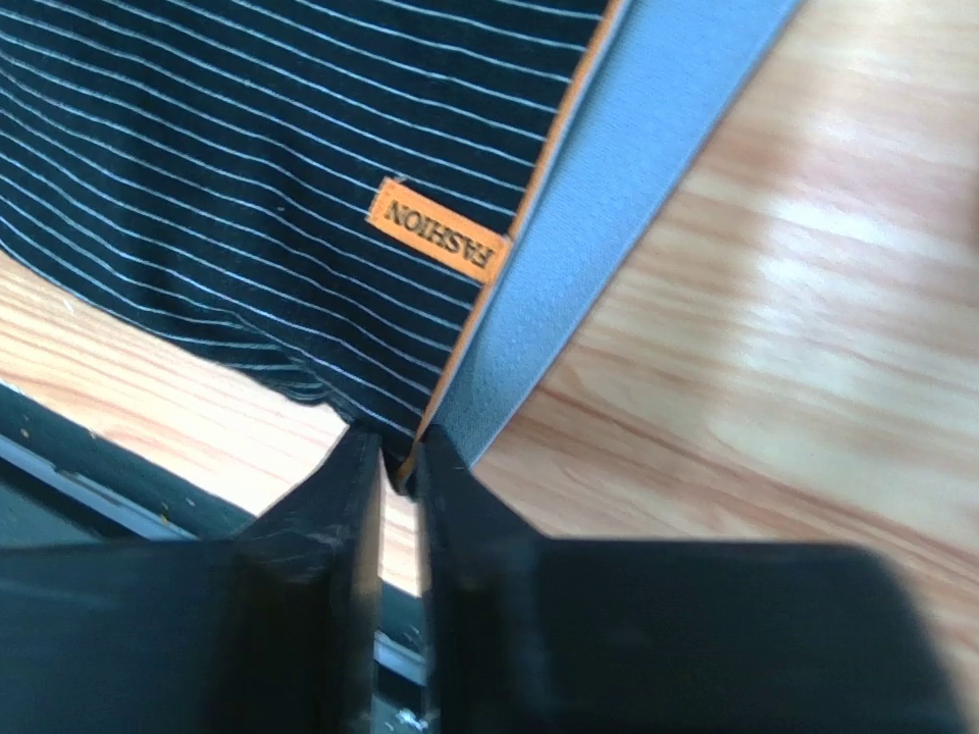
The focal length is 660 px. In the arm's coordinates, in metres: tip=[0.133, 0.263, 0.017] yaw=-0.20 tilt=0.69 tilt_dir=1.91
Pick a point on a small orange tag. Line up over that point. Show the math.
Small orange tag: at (407, 215)
Spot straight below the gripper: (408, 434)
Error right in the picture ≈ 0.001 m
Error up in the picture ≈ 0.049 m
Picture right, in the arm's axes = (cos(yaw), sin(yaw)) = (cos(-0.20), sin(-0.20)) = (0.980, -0.199)
Picture up, in the arm's axes = (-sin(yaw), cos(yaw)) = (0.199, 0.980)
Move = error right · picture right + error up · picture up = 0.001 · (0.980, -0.199) + 0.049 · (0.199, 0.980) = (0.011, 0.048) m
Goal = tip + move = (0.133, 0.263) + (0.011, 0.048) = (0.144, 0.311) m
Distance to move = √(0.011² + 0.048²) = 0.049 m
Lined up to begin with (within 0.02 m)? 0.049 ≥ 0.02, so no
